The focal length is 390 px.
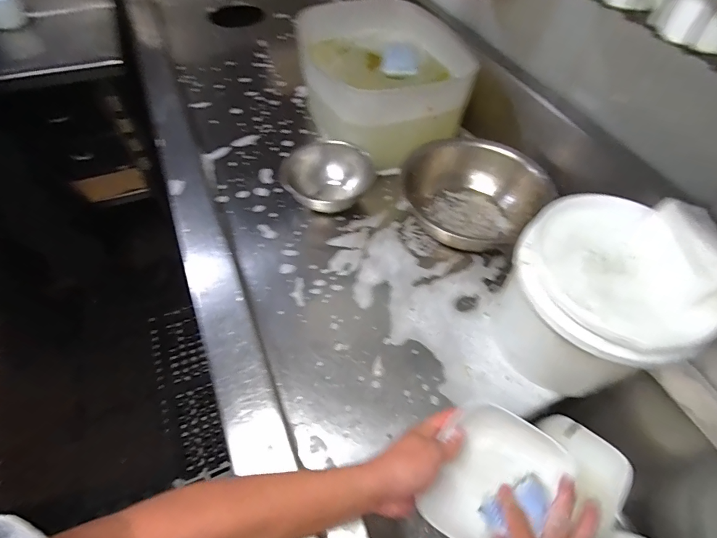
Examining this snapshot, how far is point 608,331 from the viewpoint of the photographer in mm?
416

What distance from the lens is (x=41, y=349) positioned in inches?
55.63

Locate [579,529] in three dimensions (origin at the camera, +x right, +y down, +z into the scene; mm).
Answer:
(227, 268, 395)

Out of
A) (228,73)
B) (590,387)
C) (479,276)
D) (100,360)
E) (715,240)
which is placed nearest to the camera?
(715,240)

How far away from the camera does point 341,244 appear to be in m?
0.709

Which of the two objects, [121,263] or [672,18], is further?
[121,263]

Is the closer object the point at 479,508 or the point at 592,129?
the point at 479,508

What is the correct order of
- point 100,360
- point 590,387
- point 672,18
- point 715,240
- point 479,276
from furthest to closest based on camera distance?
point 100,360, point 479,276, point 590,387, point 715,240, point 672,18

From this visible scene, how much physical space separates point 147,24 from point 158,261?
835mm

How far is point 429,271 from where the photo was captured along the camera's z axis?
678 millimetres

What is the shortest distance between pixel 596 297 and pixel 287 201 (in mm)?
551

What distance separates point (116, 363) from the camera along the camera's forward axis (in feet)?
4.598

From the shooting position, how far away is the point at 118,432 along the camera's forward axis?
125.1 cm

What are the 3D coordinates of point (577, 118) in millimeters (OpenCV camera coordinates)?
(407, -281, 717)

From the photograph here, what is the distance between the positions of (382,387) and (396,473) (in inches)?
6.59

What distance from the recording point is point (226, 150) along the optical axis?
0.859 m

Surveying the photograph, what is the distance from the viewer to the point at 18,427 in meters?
1.250

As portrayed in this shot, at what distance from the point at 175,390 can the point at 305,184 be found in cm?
98.7

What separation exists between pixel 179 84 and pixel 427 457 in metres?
1.052

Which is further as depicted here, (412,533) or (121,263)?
(121,263)

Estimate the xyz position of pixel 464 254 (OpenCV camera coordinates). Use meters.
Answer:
(0.195, -0.027, 0.704)

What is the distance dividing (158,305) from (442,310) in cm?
134.3

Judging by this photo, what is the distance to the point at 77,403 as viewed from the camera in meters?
1.305
